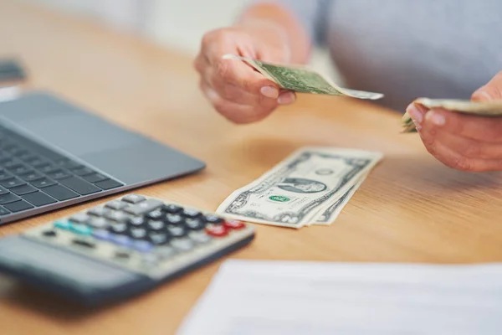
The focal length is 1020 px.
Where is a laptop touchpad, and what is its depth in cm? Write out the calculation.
Location: (79, 133)
Endpoints: (22, 126), (140, 140)
Apparent span = √((140 - 22)² + (140 - 126)²) = 119 px
Real span ≈ 9.5 cm
Depth = focal length · real span / apparent span = 1020 · 9.5 / 119 = 81.4 cm
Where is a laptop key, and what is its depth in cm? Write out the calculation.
Location: (79, 186)
Endpoints: (59, 180), (99, 191)
Apparent span = √((99 - 59)² + (191 - 180)²) = 41 px
Real span ≈ 2.9 cm
Depth = focal length · real span / apparent span = 1020 · 2.9 / 41 = 72.1 cm
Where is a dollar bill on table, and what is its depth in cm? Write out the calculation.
Location: (301, 188)
Endpoints: (222, 215), (381, 157)
Apparent span = √((381 - 222)² + (215 - 157)²) = 169 px
Real span ≈ 12.0 cm
Depth = focal length · real span / apparent span = 1020 · 12.0 / 169 = 72.4 cm
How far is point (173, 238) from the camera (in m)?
0.608
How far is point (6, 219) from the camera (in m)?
0.658
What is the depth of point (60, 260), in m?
0.579
